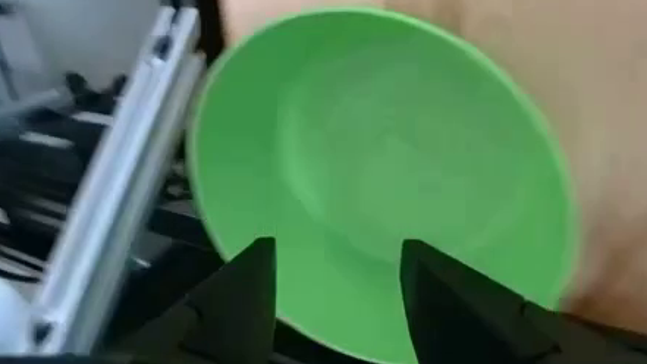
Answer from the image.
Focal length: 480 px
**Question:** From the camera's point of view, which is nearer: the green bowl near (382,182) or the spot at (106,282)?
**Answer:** Closer: the spot at (106,282)

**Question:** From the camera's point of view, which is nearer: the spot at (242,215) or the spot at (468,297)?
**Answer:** Closer: the spot at (468,297)

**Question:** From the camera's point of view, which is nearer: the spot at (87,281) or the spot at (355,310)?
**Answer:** Closer: the spot at (87,281)

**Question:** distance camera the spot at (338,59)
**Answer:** Roughly 167 mm from the viewpoint.

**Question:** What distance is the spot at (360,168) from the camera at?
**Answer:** The depth is 184 mm.

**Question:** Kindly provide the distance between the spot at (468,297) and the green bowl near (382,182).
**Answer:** They're about 108 mm apart.

